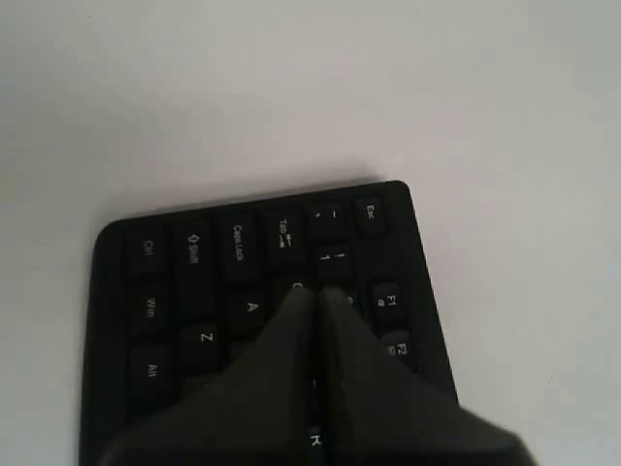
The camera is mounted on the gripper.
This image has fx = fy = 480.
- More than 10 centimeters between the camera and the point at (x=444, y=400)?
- No
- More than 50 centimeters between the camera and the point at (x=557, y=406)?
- No
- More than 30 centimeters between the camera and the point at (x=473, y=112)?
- No
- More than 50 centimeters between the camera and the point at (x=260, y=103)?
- No
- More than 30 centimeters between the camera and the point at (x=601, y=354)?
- No
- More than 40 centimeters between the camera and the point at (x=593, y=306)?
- No
